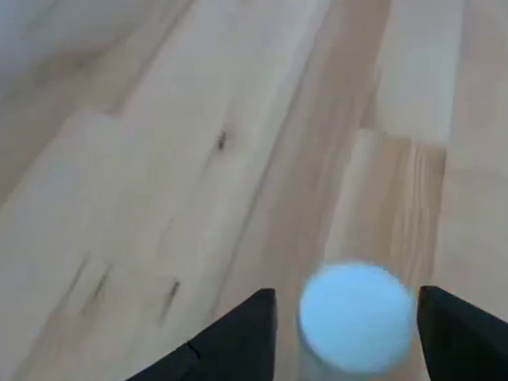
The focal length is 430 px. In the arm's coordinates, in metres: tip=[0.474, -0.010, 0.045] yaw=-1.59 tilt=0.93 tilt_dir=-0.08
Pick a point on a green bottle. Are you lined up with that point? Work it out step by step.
Green bottle: at (353, 325)
Spot straight below the gripper: (347, 307)
Offset right in the image ≈ -0.002 m
Offset up in the image ≈ -0.011 m
Image right, in the arm's axes = (cos(yaw), sin(yaw)) = (cos(-1.59), sin(-1.59)) = (-0.019, -1.000)
Image up, in the arm's axes = (-sin(yaw), cos(yaw)) = (1.000, -0.019)
Move = offset right * image right + offset up * image up = -0.002 * (-0.019, -1.000) + (-0.011) * (1.000, -0.019) = (-0.011, 0.002) m
New position = tip + move = (0.474, -0.010) + (-0.011, 0.002) = (0.463, -0.008) m
Distance to move = sqrt((-0.011)^2 + 0.002^2) = 0.011 m
Lined up (within 0.02 m)? 0.011 < 0.02, so yes
